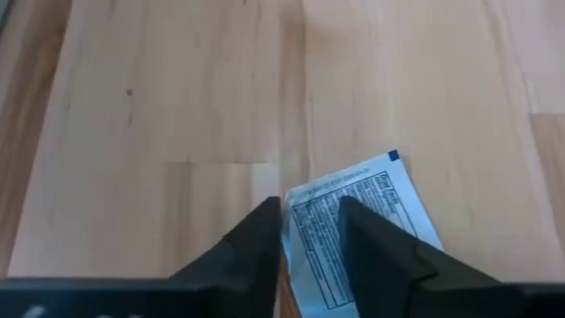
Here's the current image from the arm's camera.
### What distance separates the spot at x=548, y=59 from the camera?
12.6 centimeters

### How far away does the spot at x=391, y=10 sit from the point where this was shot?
13.2 centimeters

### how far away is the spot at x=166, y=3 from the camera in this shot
13.2 centimeters

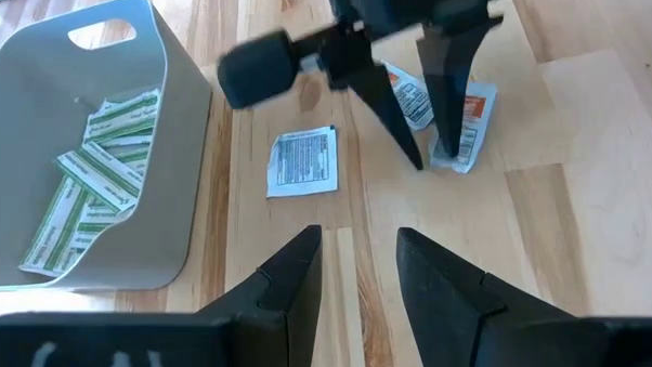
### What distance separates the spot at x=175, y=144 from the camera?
23.9 centimeters

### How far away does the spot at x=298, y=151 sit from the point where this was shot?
25.2 centimeters

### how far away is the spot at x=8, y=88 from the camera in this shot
26.6 centimeters

